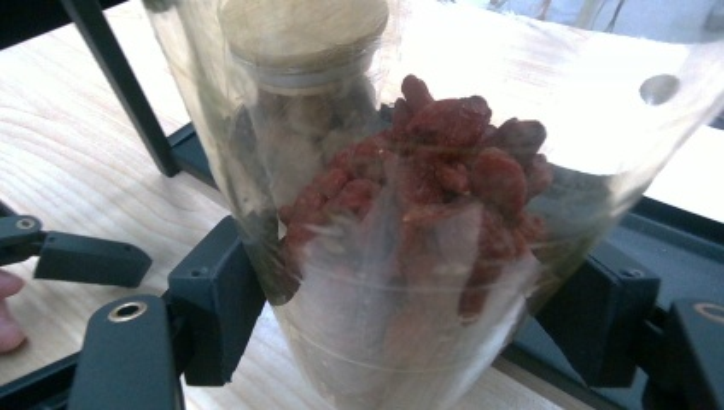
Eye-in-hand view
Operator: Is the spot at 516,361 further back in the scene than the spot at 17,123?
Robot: No
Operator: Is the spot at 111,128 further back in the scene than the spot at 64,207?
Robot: Yes
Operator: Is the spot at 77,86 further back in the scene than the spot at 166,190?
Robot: Yes
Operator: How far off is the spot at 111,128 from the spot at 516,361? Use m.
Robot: 0.263m
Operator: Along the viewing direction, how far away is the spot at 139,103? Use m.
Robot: 0.172m
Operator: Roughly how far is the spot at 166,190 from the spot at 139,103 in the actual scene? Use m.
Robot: 0.047m
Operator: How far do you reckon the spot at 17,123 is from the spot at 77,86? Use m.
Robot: 0.050m
